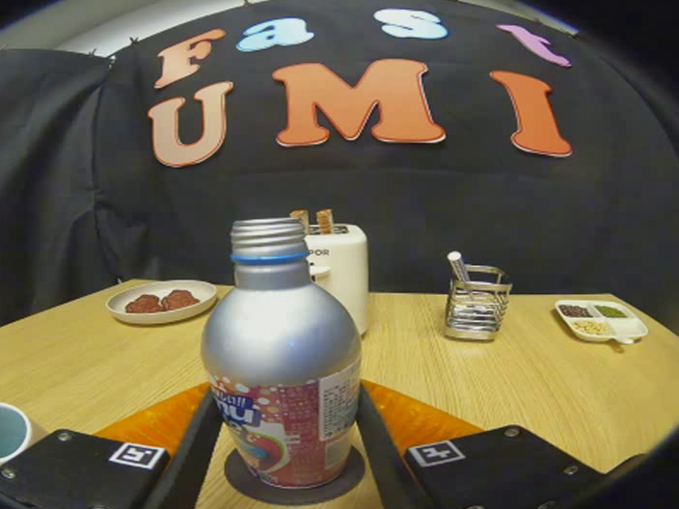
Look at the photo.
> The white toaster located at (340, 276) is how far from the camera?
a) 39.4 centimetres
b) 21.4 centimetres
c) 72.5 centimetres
a) 39.4 centimetres
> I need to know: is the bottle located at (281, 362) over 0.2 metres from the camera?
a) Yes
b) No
b) No
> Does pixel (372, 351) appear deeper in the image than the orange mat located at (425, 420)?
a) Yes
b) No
a) Yes
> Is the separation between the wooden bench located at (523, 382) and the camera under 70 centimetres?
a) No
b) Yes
b) Yes
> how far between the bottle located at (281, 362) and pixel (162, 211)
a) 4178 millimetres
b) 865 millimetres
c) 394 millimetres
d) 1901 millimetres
b) 865 millimetres
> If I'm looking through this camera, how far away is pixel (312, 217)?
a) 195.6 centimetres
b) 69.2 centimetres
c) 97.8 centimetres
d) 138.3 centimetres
b) 69.2 centimetres
